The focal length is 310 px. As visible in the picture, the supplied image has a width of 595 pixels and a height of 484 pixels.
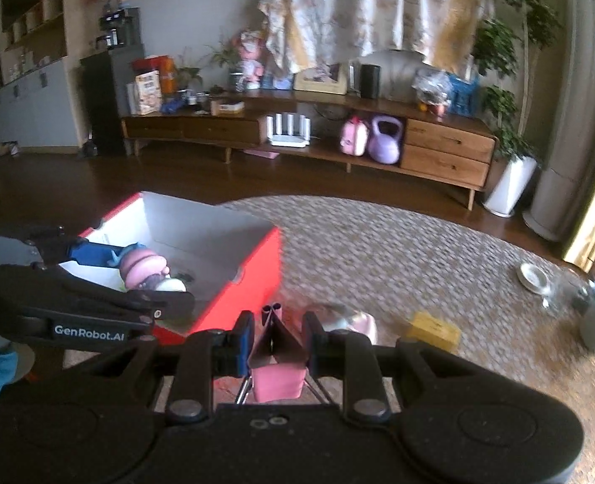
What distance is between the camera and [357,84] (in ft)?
5.521

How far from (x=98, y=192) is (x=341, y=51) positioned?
175.7cm

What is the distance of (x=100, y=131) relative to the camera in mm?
2090

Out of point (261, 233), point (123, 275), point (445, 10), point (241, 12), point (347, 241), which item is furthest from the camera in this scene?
point (241, 12)

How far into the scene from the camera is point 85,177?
1941 millimetres

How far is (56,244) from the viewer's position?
0.167 metres

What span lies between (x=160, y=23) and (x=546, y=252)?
2.991 meters

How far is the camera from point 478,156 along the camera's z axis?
1.418m

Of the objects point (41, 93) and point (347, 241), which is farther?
point (41, 93)

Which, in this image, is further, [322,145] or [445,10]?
[322,145]

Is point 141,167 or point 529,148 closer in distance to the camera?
point 529,148

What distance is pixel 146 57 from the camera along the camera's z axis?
1.955 metres

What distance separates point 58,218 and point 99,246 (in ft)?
6.138

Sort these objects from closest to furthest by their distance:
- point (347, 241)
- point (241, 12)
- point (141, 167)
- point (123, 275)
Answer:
1. point (123, 275)
2. point (347, 241)
3. point (241, 12)
4. point (141, 167)

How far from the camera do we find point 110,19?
1661 millimetres

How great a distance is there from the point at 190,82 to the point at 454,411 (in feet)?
7.960

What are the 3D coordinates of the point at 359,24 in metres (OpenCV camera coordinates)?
(0.355, -1.175, 1.381)

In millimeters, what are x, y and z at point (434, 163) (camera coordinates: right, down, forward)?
(741, -419, 1535)

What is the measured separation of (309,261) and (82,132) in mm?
2803

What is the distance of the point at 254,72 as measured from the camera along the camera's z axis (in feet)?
5.867

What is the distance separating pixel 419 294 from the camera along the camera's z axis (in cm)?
46.5

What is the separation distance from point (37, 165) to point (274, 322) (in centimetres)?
341.8

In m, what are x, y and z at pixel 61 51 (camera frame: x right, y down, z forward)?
(-2.223, -1.842, 1.920)
